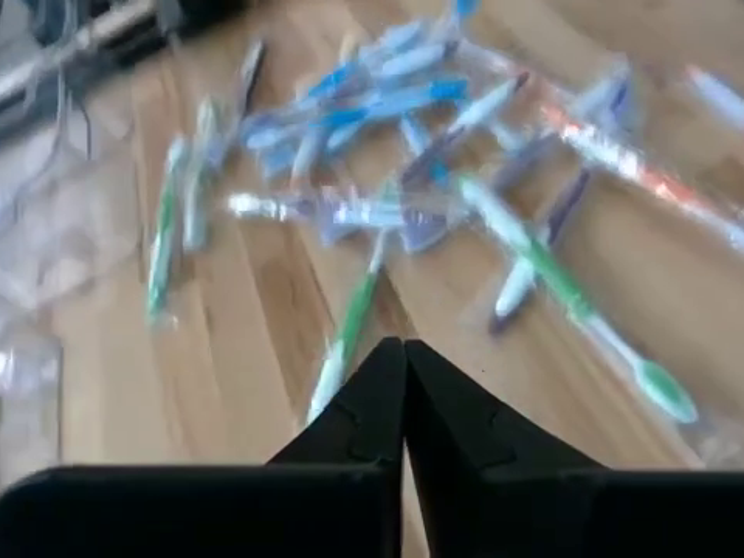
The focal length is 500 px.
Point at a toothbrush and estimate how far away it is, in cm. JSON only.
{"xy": [656, 382], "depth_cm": 24.0}
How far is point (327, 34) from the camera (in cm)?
51.0
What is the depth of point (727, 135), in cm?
30.1
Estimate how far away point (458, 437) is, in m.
0.07
